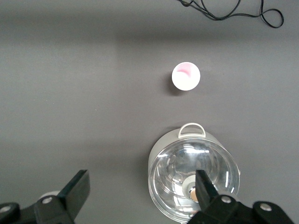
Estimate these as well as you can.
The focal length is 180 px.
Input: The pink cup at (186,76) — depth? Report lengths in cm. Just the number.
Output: 57.2
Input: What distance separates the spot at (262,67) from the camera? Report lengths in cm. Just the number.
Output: 56.6
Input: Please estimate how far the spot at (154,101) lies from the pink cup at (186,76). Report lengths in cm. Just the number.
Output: 12.7
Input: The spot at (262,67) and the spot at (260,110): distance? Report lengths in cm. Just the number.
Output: 13.8
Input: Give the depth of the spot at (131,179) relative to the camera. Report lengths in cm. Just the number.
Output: 61.7
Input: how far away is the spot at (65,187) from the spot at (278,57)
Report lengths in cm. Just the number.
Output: 67.3
